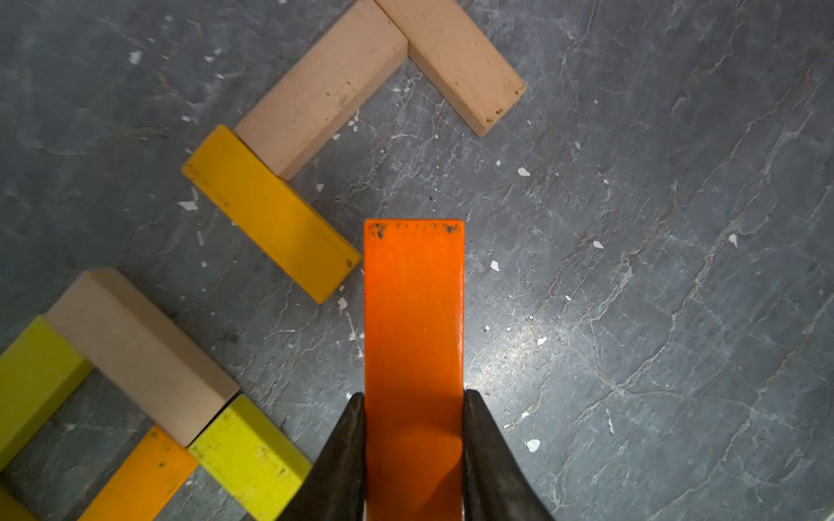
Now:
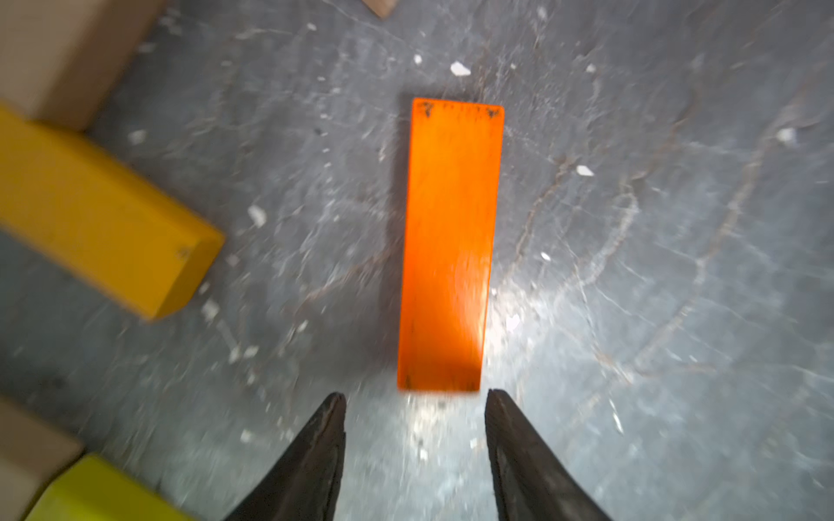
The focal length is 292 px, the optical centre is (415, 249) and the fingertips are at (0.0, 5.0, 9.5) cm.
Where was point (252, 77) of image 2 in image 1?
[395, 161]
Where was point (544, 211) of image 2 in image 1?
[569, 267]
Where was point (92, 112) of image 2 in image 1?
[298, 171]
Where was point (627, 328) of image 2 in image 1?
[620, 356]
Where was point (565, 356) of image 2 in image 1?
[576, 370]
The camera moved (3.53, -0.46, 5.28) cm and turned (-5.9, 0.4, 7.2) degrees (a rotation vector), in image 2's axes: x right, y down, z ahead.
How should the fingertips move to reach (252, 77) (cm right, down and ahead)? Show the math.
Match in image 1: (395, 161)
Lens distortion: small
With the camera's turn undone = (395, 161) rotated by (5.9, -0.4, -7.2) degrees = (379, 131)
Shift in x = 379 − 252 = 127 px
Pixels from centre = 379 − 415 = -36 px
Depth = (focal length × move right − pixels from centre × move ahead) ÷ shift = (292 × 3.53 − (-36) × 5.28) ÷ 127 = (1030.76 − (-190.08)) ÷ 127 = 1220.84 ÷ 127 = 9.6 cm
Right of the camera ≈ -5.4 cm
Down from the camera ≈ -5.3 cm
From the fingertips = (right, down, depth) − fingertips = (-5.4, -5.3, 9.6) − (0.0, 5.0, 9.5) = (-5.4, -10.3, 0.1) cm
Between the fingers? no
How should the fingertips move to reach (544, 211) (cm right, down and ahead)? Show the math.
Match in image 1: (569, 267)
Lens distortion: small
With the camera's turn undone = (569, 267) rotated by (5.9, -0.4, -7.2) degrees = (566, 218)
Shift in x = 566 − 544 = 22 px
Pixels from centre = 566 − 415 = 151 px
Depth = (focal length × move right − pixels from centre × move ahead) ÷ shift = (292 × 3.53 − 151 × 5.28) ÷ 22 = (1030.76 − 797.28) ÷ 22 = 233.48 ÷ 22 = 10.6 cm
Right of the camera = (x − centre x) × depth ÷ focal length = (544 − 415) × 10.6 ÷ 292 = 4.7 cm
Down from the camera = (y − centre y) × depth ÷ focal length = (211 − 249) × 10.6 ÷ 292 = -1.4 cm
From the fingertips = (right, down, depth) − fingertips = (4.7, -1.4, 10.6) − (0.0, 5.0, 9.5) = (4.7, -6.4, 1.1) cm
Between the fingers? no
